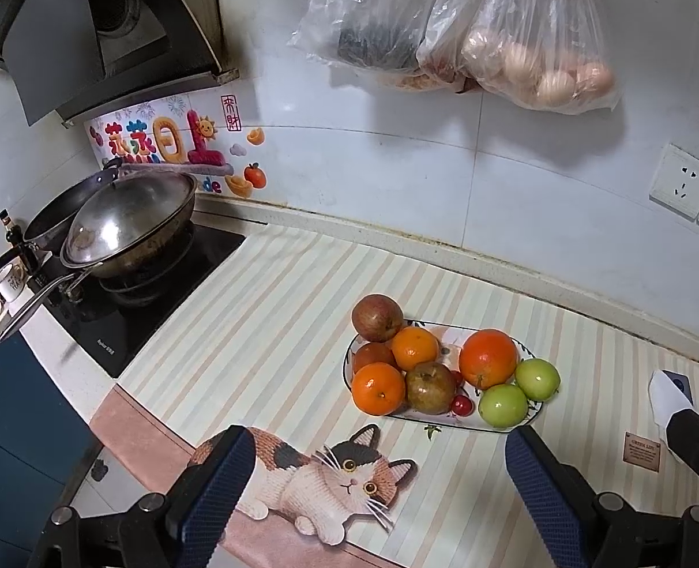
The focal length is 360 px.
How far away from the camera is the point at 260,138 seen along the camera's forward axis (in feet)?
2.094

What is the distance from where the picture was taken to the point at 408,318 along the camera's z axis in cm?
54.6

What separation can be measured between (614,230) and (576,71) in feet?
0.856

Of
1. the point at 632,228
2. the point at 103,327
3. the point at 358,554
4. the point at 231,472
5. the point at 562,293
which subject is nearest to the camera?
the point at 231,472

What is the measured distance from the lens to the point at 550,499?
0.069m

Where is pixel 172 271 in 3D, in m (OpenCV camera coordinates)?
(-0.353, -0.034, 0.644)

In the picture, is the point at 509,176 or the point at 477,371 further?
the point at 509,176

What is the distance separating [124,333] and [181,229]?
22.4cm

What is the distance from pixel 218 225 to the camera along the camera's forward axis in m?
0.795

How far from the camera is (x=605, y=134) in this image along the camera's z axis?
1.125 ft

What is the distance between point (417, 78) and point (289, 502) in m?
0.541

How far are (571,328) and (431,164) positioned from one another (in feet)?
1.161

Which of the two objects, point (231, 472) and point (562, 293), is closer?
point (231, 472)

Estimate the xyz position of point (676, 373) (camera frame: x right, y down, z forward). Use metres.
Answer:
(0.565, 0.134, 0.401)

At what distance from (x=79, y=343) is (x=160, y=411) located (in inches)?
11.96

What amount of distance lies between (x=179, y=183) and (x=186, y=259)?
168mm

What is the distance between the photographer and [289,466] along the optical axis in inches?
15.31

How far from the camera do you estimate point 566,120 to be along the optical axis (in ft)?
1.191

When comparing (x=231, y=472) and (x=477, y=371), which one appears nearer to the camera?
(x=231, y=472)

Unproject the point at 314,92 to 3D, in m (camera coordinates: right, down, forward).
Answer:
(-0.062, -0.316, 0.520)

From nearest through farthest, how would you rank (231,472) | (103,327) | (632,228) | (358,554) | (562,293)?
1. (231,472)
2. (358,554)
3. (632,228)
4. (562,293)
5. (103,327)

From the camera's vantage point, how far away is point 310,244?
2.303 ft

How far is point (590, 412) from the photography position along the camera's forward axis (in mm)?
392
